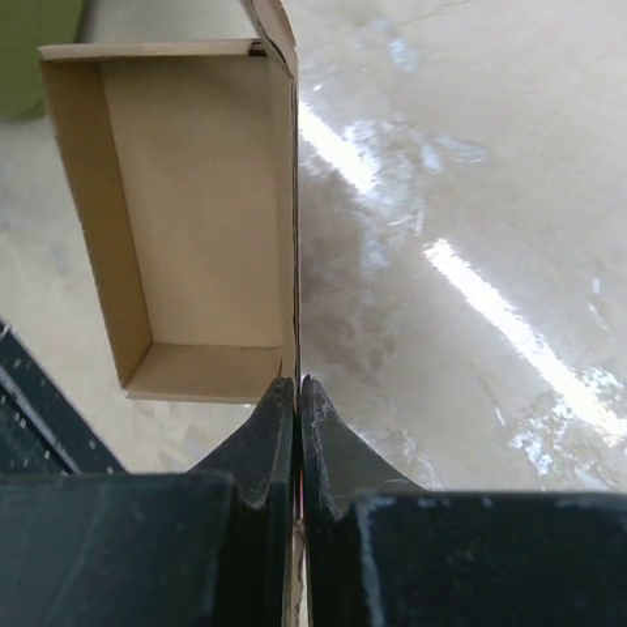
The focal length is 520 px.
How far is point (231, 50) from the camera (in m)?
0.198
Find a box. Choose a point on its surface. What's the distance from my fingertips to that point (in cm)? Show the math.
Where the fingertips would meet: at (298, 383), depth ≈ 14.9 cm
Box: at (178, 131), depth ≈ 25.1 cm
Forward = object depth - fingertip depth = 25.1 - 14.9 = 10.2 cm
Right of the fingertips ≈ -6.0 cm
Down from the fingertips ≈ -11.1 cm
Straight-line distance = √(forward² + right² + down²) = √(10.2² + (-6.0)² + (-11.1)²) = 16.2 cm
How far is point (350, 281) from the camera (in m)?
0.343
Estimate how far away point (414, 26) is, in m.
0.328
